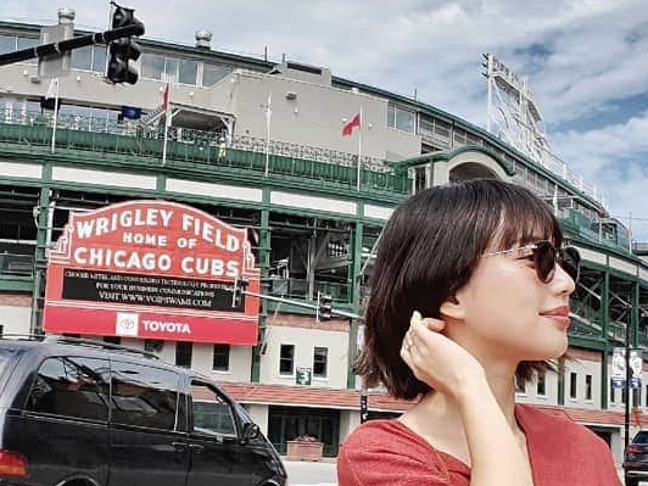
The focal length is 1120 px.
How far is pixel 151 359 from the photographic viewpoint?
10954mm

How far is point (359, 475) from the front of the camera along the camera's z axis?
77.8 inches

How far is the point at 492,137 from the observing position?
67.7 meters

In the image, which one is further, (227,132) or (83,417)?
(227,132)

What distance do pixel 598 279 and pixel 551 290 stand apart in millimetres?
64842

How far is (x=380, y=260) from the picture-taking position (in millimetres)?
2357

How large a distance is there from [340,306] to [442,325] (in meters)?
47.5

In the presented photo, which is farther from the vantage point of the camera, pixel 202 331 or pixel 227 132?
pixel 227 132

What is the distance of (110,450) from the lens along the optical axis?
9.96 metres

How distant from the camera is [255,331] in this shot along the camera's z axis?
4565 centimetres

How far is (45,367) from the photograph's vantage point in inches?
378

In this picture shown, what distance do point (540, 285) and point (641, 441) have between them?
101 feet

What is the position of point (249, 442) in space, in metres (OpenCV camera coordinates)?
(-0.79, 2.12, 11.86)

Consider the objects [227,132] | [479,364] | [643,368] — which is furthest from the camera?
[643,368]

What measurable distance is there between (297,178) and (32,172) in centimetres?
1134

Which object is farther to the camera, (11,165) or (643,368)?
(643,368)

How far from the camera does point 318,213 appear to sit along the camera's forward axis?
48.8 m

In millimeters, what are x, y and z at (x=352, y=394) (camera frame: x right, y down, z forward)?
(1216, 6413, 47631)

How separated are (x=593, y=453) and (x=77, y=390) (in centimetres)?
807

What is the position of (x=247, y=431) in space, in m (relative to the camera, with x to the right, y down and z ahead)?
(-0.81, 2.00, 11.86)

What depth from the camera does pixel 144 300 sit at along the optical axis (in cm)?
4432

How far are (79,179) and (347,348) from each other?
520 inches

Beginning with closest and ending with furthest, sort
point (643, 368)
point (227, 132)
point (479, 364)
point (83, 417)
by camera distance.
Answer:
point (479, 364), point (83, 417), point (227, 132), point (643, 368)
